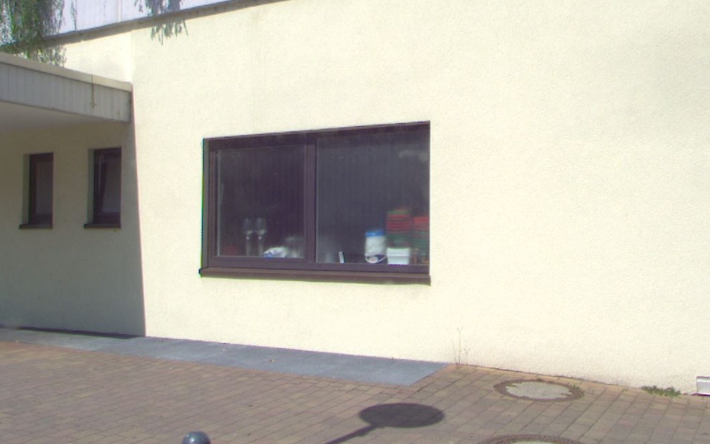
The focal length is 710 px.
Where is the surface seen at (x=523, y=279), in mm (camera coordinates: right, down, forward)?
(1571, 515, 6567)

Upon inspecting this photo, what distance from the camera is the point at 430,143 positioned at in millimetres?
7145

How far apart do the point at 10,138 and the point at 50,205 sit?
118 cm

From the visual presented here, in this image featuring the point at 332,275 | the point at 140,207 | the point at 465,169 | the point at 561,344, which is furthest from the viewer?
the point at 140,207

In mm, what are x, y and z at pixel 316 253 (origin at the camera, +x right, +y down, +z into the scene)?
(-428, 334, 7809)

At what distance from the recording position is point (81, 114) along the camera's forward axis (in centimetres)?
839

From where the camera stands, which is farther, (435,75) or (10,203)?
(10,203)

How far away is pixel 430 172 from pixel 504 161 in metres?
0.76

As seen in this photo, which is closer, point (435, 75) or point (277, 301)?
point (435, 75)

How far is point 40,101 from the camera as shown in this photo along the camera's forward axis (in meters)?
7.79

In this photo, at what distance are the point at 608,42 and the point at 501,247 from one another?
2.01m

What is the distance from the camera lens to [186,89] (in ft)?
28.3

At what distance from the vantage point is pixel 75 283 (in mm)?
9540

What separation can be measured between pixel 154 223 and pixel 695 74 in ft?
20.4

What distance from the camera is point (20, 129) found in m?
10.0

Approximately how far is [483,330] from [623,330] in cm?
127

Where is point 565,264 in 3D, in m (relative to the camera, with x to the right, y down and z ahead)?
(1.91, 0.37, 6.39)

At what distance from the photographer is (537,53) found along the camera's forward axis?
21.5ft

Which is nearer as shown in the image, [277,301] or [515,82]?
[515,82]

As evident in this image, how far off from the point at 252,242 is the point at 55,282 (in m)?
3.13

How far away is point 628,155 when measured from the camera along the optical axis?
6.16 meters

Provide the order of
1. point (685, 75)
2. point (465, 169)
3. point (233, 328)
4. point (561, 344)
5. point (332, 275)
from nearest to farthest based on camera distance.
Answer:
point (685, 75), point (561, 344), point (465, 169), point (332, 275), point (233, 328)

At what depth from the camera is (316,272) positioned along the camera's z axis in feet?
25.6
